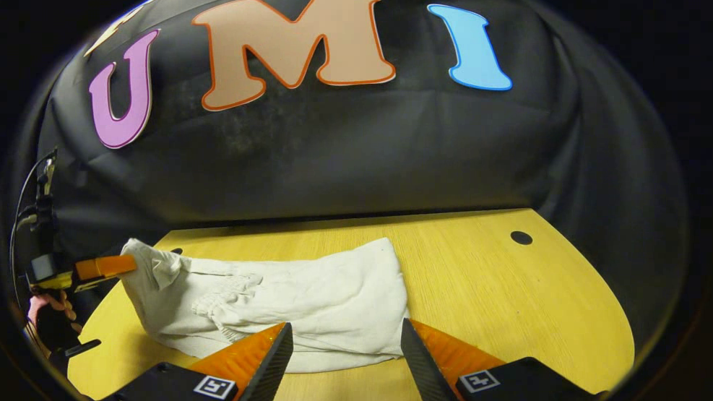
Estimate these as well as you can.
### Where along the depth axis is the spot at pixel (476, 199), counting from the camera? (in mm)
455 millimeters or so.

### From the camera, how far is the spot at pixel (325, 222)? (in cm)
About 49.8 centimeters.

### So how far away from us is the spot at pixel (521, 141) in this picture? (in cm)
That's 38.1 centimeters.

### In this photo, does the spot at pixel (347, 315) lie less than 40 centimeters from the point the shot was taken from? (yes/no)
yes

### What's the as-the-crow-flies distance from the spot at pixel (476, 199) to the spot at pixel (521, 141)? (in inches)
Around 7.2 inches.

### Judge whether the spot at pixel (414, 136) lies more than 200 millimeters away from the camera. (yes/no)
yes

